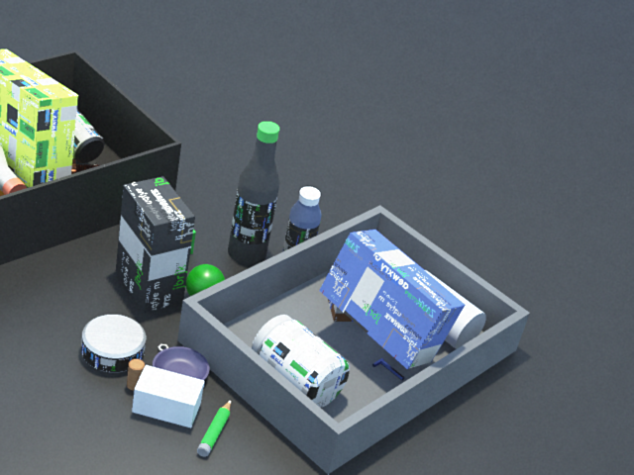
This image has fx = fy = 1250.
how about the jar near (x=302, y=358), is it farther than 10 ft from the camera No.
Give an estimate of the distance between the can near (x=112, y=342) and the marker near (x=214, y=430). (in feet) 0.6 ft.
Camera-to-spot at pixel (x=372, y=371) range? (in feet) 5.8 ft.
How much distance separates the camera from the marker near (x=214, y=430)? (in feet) 5.2 ft.
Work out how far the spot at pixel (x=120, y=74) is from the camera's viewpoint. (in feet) 7.4 ft.
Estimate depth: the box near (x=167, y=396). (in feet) 5.2 ft.
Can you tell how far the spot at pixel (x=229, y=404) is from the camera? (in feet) 5.4 ft.
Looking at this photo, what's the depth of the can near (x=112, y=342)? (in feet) 5.5 ft.
